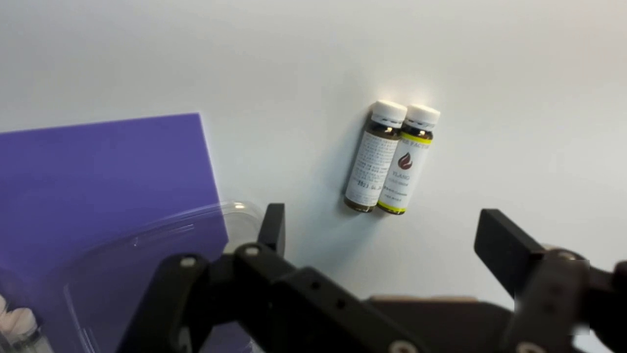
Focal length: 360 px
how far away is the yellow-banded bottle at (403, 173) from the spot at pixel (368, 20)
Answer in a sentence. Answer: The direct distance between the spot at pixel (368, 20) and the yellow-banded bottle at (403, 173) works out to 0.106 m.
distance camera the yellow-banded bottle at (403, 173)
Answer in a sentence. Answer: The depth of the yellow-banded bottle at (403, 173) is 0.254 m.
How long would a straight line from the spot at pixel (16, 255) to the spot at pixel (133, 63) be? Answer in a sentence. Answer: Going straight from the spot at pixel (16, 255) to the spot at pixel (133, 63) covers 0.161 m.
